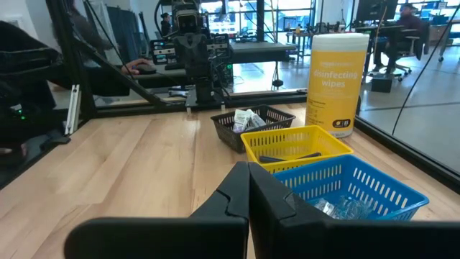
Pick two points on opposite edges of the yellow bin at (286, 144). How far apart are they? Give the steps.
True span ≈ 15.7 cm
Opposite edges: (247, 154), (343, 143)
Span in pixels = √((343 - 247)² + (154 - 143)²) = 97 px
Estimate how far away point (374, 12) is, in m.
3.422
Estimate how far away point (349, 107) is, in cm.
49.2
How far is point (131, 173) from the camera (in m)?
0.430
